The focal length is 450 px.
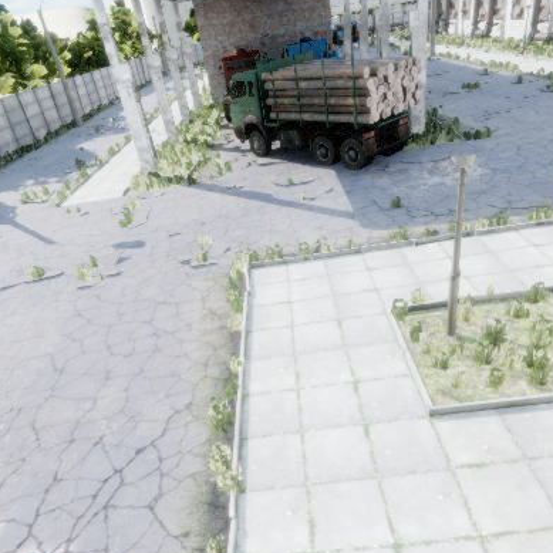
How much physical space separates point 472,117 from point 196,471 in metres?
22.6

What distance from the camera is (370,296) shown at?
405 inches

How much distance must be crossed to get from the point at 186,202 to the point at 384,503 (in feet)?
48.7

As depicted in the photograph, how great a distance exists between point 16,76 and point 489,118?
1633 inches

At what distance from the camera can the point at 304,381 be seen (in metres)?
8.08

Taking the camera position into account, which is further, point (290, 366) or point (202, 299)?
point (202, 299)

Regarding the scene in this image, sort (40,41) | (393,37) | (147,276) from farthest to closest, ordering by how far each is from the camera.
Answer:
(393,37), (40,41), (147,276)

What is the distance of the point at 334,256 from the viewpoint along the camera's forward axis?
12.3 metres

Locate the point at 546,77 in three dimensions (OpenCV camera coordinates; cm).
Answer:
(1626, -1179, 2900)

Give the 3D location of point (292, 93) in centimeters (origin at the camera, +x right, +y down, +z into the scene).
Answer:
(62, -736, 1945)

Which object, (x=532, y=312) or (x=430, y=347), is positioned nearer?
(x=430, y=347)

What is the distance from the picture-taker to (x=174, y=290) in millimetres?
11965

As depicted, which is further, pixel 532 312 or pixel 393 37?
pixel 393 37

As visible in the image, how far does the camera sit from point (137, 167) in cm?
2533

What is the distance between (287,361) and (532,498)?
449 cm

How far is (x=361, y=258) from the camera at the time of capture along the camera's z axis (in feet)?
39.4

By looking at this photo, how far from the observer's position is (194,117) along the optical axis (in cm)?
3623

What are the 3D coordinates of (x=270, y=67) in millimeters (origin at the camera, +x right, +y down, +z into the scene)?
(-251, -8361, 19462)

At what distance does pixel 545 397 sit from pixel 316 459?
361cm

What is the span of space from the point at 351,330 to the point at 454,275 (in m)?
2.29

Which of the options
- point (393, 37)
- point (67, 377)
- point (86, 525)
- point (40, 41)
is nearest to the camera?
point (86, 525)

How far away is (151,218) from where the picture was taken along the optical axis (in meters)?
17.4

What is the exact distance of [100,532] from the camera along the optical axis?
5.95 metres
